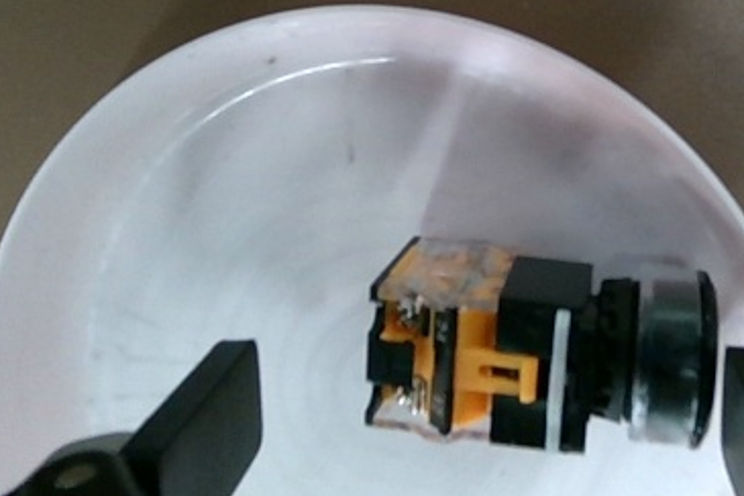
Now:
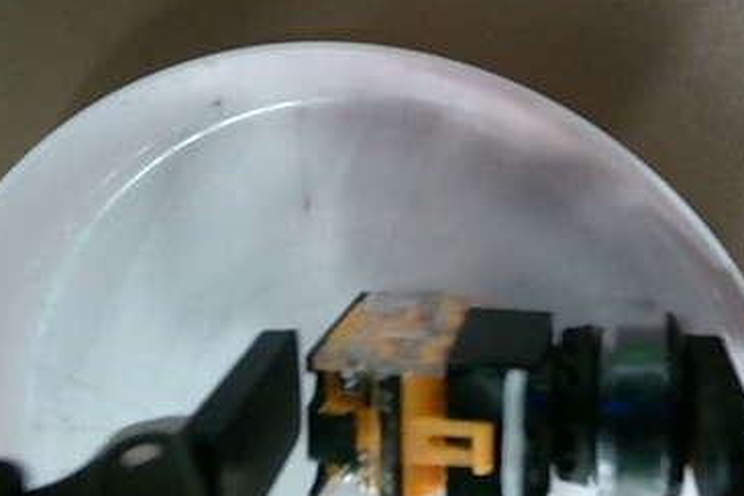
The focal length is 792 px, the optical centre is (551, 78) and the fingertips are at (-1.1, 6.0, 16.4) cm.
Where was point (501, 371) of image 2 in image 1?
[550, 311]
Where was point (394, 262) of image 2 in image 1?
[439, 212]
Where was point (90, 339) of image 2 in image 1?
[147, 277]
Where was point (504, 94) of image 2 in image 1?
[542, 60]
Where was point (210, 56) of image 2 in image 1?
[268, 16]
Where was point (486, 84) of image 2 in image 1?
[524, 49]
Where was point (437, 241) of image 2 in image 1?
[479, 195]
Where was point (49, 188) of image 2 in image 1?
[115, 137]
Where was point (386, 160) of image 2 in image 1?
[430, 118]
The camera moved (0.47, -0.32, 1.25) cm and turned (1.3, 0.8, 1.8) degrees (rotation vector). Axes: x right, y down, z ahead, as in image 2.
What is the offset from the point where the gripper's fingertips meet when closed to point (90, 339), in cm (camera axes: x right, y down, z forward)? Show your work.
Same point in image 1: (147, 277)
Lens distortion: small
With the camera's turn undone = (147, 277) rotated by (-1.3, -0.8, -1.8) degrees = (137, 311)
Disparity in x = 137 − 90 = 47 px
Pixels from centre = 137 − 551 = -414 px
Depth = (focal length × move right − pixels from centre × move ahead) / disparity = (792 × 0.47 − (-414) × 1.25) / 47 = (372.24 − (-517.5)) / 47 = 889.74 / 47 = 18.9 cm
Right of the camera = (x − centre x) × depth / focal length = (90 − 551) × 18.9 / 792 = -11.0 cm
Down from the camera = (y − centre y) × depth / focal length = (339 − 78) × 18.9 / 792 = 6.2 cm
Offset = (right, down, depth) − fingertips = (-11.0, 6.2, 18.9) − (-1.1, 6.0, 16.4) = (-9.9, 0.2, 2.5) cm
If I closed now, would that point be between the fingertips? no
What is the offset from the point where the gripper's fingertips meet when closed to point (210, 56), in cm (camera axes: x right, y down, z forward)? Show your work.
Same point in image 1: (268, 16)
Lens distortion: small
With the camera's turn undone = (268, 16) rotated by (-1.3, -0.8, -1.8) degrees = (254, 43)
Disparity in x = 254 − 210 = 44 px
Pixels from centre = 254 − 551 = -297 px
Depth = (focal length × move right − pixels from centre × move ahead) / disparity = (792 × 0.47 − (-297) × 1.25) / 44 = (372.24 − (-371.25)) / 44 = 743.49 / 44 = 16.9 cm
Right of the camera = (x − centre x) × depth / focal length = (210 − 551) × 16.9 / 792 = -7.3 cm
Down from the camera = (y − centre y) × depth / focal length = (56 − 78) × 16.9 / 792 = -0.5 cm
Offset = (right, down, depth) − fingertips = (-7.3, -0.5, 16.9) − (-1.1, 6.0, 16.4) = (-6.2, -6.5, 0.5) cm
If I closed now, would that point be between the fingertips? no
